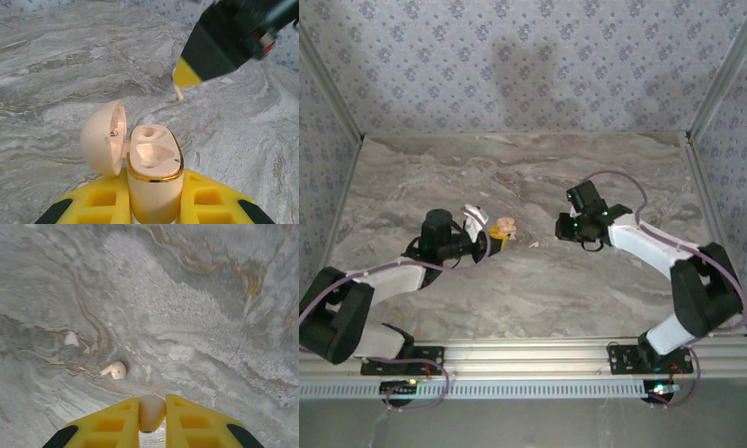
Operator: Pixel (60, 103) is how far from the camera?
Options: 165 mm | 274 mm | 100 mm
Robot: 274 mm
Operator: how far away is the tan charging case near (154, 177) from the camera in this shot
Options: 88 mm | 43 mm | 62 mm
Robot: 62 mm
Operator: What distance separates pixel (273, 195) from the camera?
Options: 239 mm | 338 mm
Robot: 239 mm
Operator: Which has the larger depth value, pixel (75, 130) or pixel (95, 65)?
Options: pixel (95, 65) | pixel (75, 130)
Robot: pixel (95, 65)
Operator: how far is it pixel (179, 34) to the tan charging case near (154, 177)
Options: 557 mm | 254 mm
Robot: 557 mm
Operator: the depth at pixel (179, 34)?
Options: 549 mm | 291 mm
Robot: 549 mm
